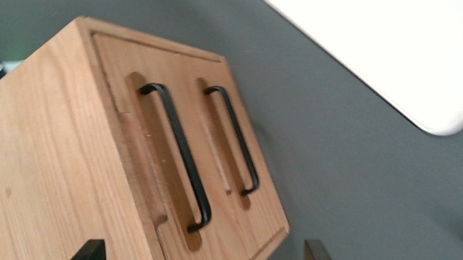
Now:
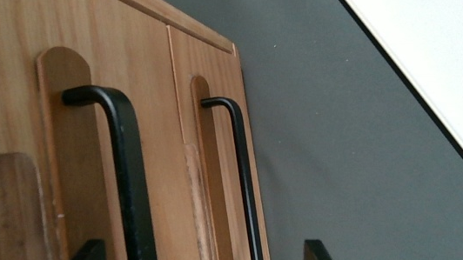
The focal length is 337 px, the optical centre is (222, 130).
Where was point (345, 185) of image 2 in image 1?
[311, 128]
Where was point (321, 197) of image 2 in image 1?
[299, 141]
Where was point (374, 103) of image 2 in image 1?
[316, 72]
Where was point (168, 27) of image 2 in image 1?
[178, 54]
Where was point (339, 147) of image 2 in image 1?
[302, 105]
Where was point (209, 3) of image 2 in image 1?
[201, 33]
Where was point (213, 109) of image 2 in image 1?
[212, 94]
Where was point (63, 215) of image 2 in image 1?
[149, 135]
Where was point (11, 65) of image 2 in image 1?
[120, 81]
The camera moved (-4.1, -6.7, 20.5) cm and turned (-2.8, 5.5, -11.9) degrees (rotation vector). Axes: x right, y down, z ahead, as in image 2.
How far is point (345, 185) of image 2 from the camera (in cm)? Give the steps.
Match in image 1: (311, 128)
Lens distortion: small
With the camera's turn undone = (311, 128) rotated by (2.8, -5.5, 11.9) degrees = (278, 127)
Parallax in x = 278 − 345 = -67 px
Pixels from centre = 278 − 222 = 56 px
Depth = (focal length × move right − pixels from centre × move ahead) / parallax = (337 × (-4.1) − 56 × 20.5) / (-67) = (-1381.7 − 1148) / (-67) = -2529.7 / (-67) = 37.8 cm
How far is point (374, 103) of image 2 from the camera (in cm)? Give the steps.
Match in image 1: (316, 72)
Lens distortion: small
With the camera's turn undone = (316, 72) rotated by (2.8, -5.5, 11.9) degrees = (294, 74)
Parallax in x = 294 − 374 = -80 px
Pixels from centre = 294 − 222 = 72 px
Depth = (focal length × move right − pixels from centre × move ahead) / parallax = (337 × (-4.1) − 72 × 20.5) / (-80) = (-1381.7 − 1476) / (-80) = -2857.7 / (-80) = 35.7 cm
